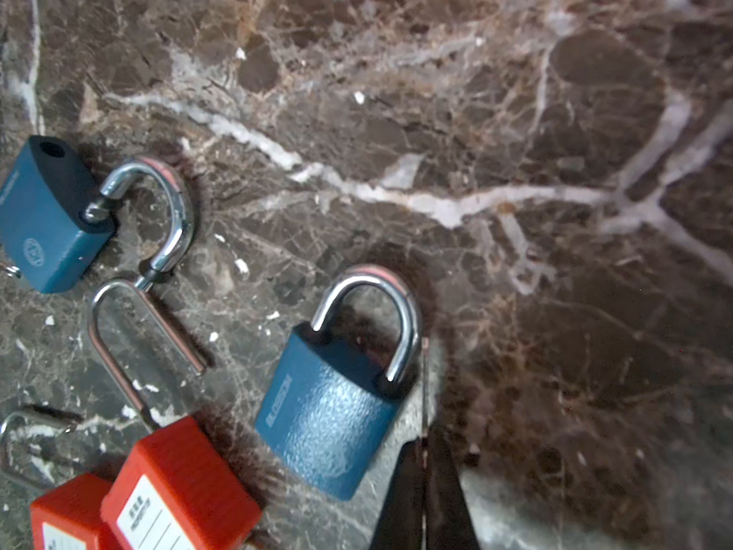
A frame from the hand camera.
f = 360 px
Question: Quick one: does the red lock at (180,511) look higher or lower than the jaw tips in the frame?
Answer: Lower.

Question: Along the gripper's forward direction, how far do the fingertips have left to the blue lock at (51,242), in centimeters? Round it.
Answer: 6 centimeters.

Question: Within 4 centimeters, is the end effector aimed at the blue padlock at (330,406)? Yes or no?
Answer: Yes.

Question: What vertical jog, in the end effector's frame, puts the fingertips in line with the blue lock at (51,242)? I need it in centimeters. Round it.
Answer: 3 centimeters up.

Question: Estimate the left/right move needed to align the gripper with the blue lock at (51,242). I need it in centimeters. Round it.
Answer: 14 centimeters to the left.

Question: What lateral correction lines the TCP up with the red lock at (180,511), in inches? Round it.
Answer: 3 inches to the left.

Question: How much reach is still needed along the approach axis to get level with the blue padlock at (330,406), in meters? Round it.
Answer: 0.01 meters.

